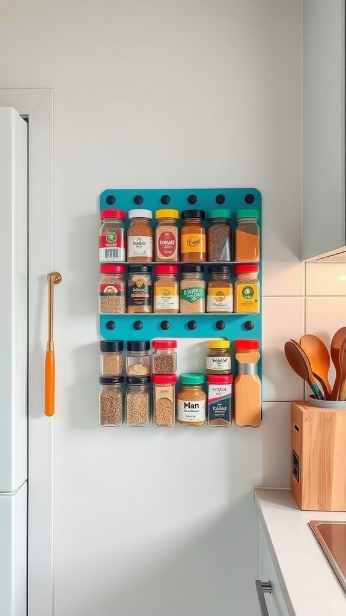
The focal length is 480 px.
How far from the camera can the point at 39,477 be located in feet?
4.19

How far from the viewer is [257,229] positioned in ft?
3.96

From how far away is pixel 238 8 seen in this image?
1251mm

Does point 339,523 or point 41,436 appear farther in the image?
point 41,436

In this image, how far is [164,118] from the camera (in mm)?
1266

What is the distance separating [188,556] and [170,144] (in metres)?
1.09

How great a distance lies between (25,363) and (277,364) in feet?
2.20

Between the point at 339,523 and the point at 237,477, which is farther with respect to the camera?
the point at 237,477

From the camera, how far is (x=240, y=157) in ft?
4.14

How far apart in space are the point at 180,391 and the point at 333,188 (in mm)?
619

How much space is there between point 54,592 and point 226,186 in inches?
46.4

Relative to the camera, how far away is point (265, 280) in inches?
49.9

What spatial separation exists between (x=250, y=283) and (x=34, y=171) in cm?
65

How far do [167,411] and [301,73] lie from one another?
0.94 metres

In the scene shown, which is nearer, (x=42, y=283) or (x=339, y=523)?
(x=339, y=523)

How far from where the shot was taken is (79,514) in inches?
50.7

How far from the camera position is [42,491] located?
50.3 inches

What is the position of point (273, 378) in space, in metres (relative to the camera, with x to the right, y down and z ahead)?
(0.27, 0.19, 1.27)

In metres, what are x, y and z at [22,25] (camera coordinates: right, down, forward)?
(-0.40, -0.75, 1.28)

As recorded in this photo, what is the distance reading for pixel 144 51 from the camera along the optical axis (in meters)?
1.26

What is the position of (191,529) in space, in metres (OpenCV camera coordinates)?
(0.05, 0.59, 1.28)
